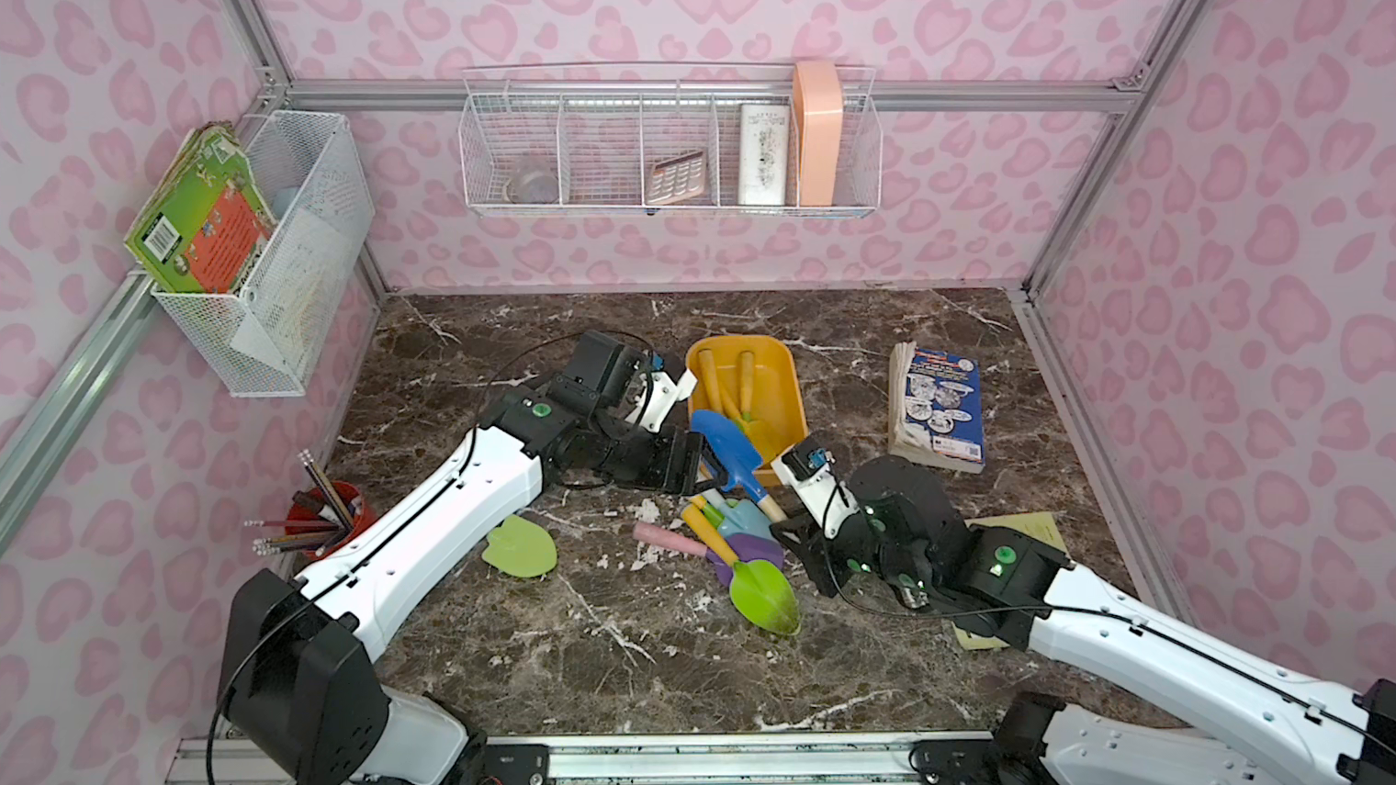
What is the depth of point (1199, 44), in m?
0.886
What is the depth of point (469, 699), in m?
0.813
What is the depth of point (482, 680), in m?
0.822
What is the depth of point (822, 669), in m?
0.827
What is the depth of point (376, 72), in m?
0.968
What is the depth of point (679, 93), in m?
0.941
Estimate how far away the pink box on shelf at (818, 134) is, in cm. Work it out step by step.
Endpoints: (816, 60), (821, 207)
True size ≈ 18.5 cm
Size in pixels = sqrt((821 - 816)^2 + (207 - 60)^2) = 147 px
Focal length ≈ 690 px
Distance from the camera = focal length * true size / size in pixels = 690 * 18.5 / 147 = 86.8 cm
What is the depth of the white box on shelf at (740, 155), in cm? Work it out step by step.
Endpoints: (739, 206), (740, 104)
True size ≈ 13.7 cm
Size in pixels = sqrt((740 - 739)^2 + (206 - 104)^2) = 102 px
Distance from the camera = focal length * true size / size in pixels = 690 * 13.7 / 102 = 92.7 cm
